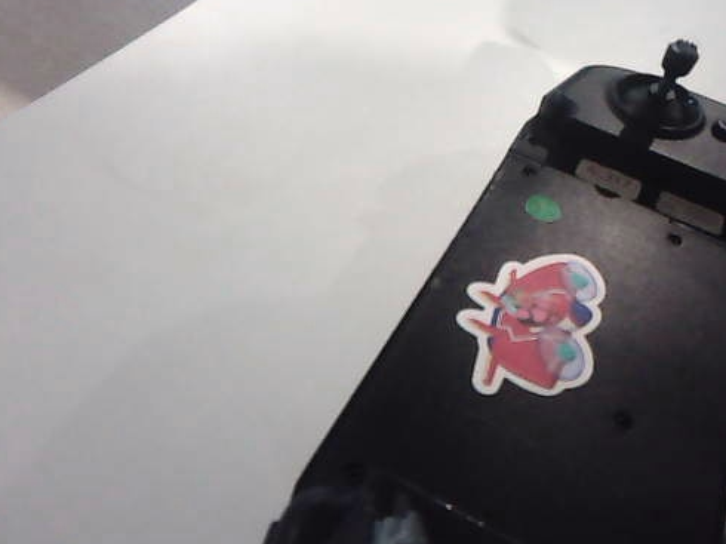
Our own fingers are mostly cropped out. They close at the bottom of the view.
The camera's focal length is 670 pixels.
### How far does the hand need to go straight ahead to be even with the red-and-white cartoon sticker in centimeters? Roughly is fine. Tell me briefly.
Roughly 7 cm ahead of the tips.

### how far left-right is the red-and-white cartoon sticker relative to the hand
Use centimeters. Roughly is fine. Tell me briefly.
3 cm to the right, approximately.

